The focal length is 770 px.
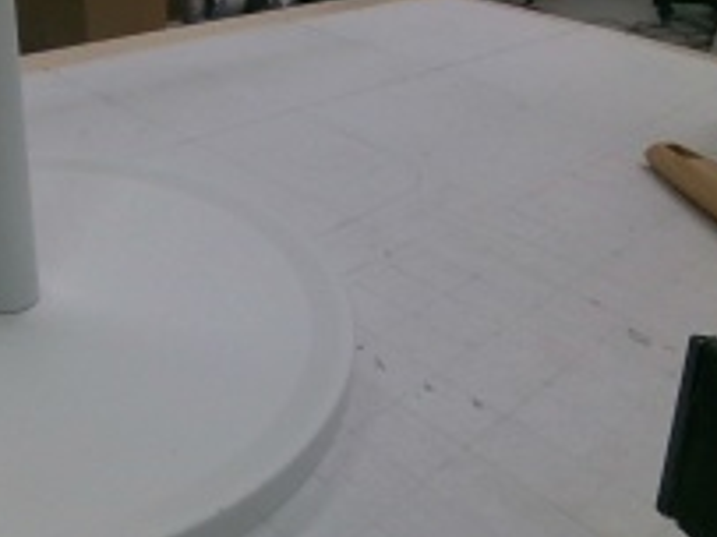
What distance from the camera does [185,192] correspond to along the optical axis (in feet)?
0.975

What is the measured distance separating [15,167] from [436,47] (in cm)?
42.9

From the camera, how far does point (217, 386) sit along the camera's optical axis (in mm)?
201

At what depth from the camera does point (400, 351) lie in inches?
9.68

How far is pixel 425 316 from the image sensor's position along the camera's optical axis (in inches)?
10.51

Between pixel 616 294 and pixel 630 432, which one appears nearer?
pixel 630 432

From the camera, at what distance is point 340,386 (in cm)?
20.8

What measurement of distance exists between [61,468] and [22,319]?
6.2 cm

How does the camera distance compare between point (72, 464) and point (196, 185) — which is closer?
point (72, 464)

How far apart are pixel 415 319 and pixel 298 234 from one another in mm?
52

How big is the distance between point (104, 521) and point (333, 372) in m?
0.079

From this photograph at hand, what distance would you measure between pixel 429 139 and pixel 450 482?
242mm

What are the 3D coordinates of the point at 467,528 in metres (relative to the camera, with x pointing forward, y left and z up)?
(0.188, -0.026, -0.063)

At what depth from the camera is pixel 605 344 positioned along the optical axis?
10.59 inches

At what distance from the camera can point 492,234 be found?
327 millimetres

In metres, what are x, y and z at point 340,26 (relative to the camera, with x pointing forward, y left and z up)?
(0.606, 0.017, 0.184)

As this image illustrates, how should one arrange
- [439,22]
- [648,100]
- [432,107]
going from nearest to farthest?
[432,107] → [648,100] → [439,22]

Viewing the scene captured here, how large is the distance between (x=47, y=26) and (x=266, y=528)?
2.025m

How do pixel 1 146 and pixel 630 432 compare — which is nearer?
pixel 1 146

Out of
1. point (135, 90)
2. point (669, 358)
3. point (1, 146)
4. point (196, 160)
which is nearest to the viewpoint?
point (1, 146)

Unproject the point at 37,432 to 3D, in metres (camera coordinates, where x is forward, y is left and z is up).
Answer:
(0.175, 0.078, -0.040)

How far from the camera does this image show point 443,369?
9.54 inches

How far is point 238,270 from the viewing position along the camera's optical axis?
9.98 inches
